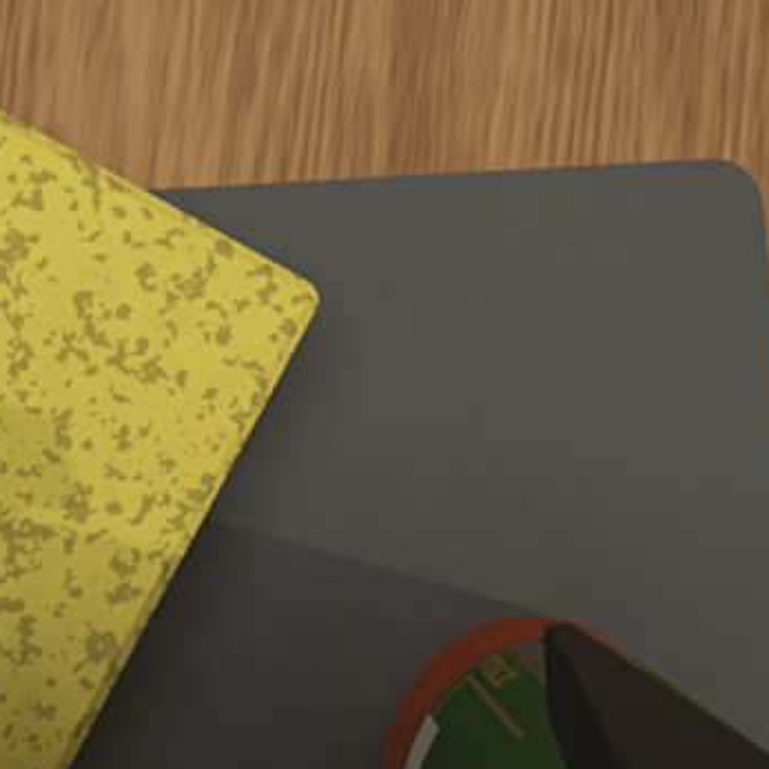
<question>Forward gap along the gripper's pointing direction between gripper tips and the surface at 134,391? I need it in m. Format: JSON</question>
<answer>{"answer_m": 0.042}</answer>
<question>What's the planar correction from the current tool axis to the surface at 134,391? I need it in m. Format: JSON Positive means right and down.</question>
<answer>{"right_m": -0.021, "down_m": -0.023}</answer>
<question>am I lined up on the surface at 89,559 to within 0.015 m
Format: JSON</question>
<answer>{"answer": false}</answer>
